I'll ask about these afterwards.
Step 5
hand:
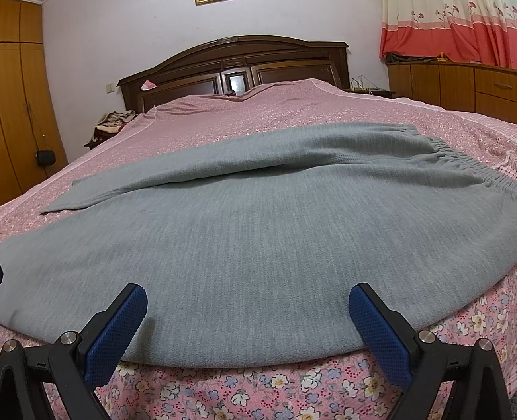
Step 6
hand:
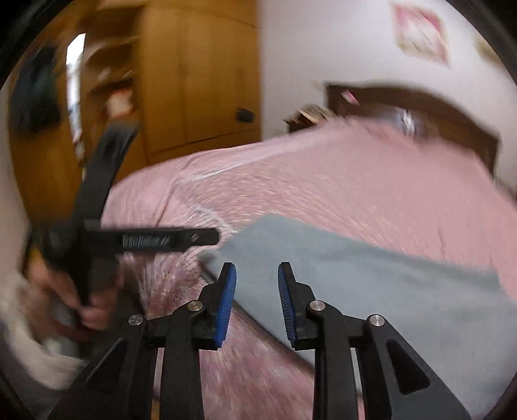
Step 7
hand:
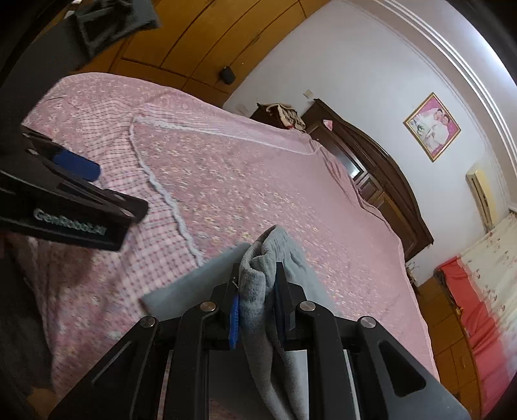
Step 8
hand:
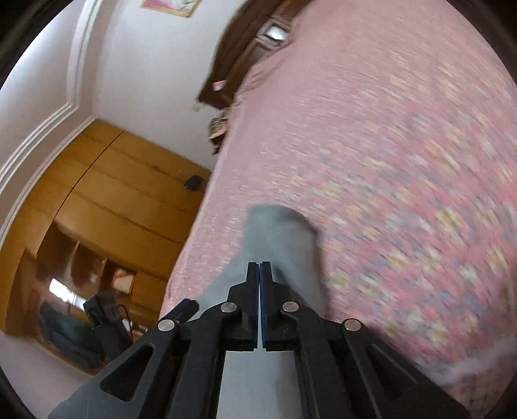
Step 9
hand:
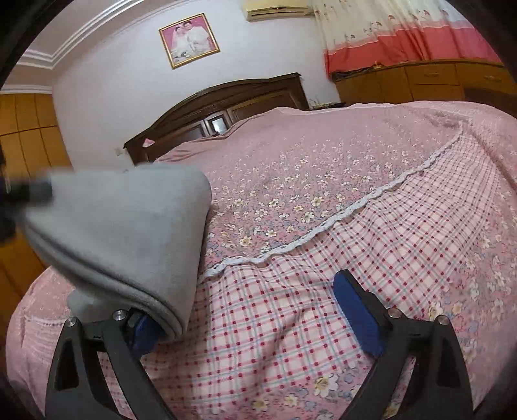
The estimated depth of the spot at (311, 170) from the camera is 26.5 centimeters.
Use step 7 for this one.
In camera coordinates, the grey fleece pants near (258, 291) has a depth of 9.4 centimeters.
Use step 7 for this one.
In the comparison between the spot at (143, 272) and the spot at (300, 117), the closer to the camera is the spot at (143, 272).
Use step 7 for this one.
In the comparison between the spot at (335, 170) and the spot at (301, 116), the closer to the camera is the spot at (335, 170).
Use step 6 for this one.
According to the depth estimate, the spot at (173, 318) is 6.7 centimeters from the camera.
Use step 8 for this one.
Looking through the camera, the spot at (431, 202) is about 7.0 centimeters away.
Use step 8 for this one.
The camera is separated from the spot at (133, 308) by 170.5 centimeters.
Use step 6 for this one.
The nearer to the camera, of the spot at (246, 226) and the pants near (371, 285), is the pants near (371, 285).
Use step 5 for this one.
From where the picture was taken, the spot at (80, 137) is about 215.0 centimeters away.
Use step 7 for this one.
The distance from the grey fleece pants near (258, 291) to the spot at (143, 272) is 11.5 centimeters.
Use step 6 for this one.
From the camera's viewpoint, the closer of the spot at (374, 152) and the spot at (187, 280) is the spot at (187, 280).
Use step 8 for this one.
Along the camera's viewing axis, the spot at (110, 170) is 197.1 centimeters out.
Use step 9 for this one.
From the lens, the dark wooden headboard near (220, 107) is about 192.3 centimeters away.
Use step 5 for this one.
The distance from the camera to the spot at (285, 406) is 7.6 centimeters.
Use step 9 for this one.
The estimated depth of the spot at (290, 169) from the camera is 29.3 centimeters.
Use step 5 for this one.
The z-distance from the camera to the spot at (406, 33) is 156.4 centimeters.
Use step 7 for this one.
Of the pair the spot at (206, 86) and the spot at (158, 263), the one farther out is the spot at (206, 86).
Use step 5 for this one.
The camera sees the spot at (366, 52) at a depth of 196.4 centimeters.
